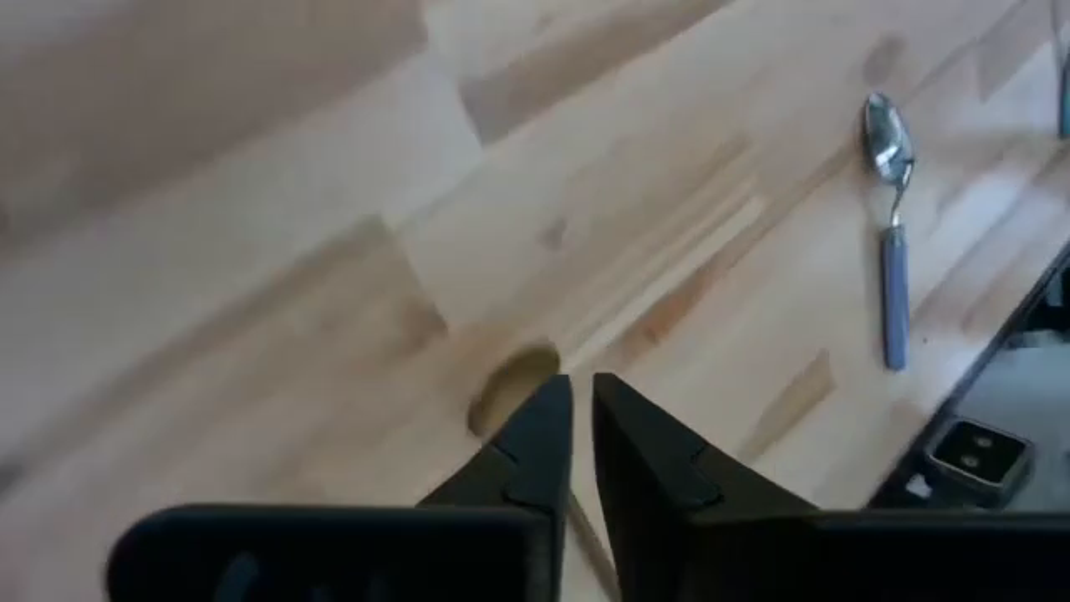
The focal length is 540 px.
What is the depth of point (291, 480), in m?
0.157
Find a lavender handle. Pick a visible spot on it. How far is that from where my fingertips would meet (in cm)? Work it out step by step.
Where the fingertips would meet: at (588, 400), depth ≈ 11.0 cm
Lavender handle: at (893, 244), depth ≈ 31.8 cm
Forward = object depth - fingertip depth = 31.8 - 11.0 = 20.8 cm
Right of the fingertips ≈ 20.0 cm
Down from the fingertips ≈ -5.5 cm
Straight-line distance = √(forward² + right² + down²) = √(20.8² + 20.0² + (-5.5)²) = 29.4 cm
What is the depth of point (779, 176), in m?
0.256
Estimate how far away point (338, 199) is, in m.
0.152
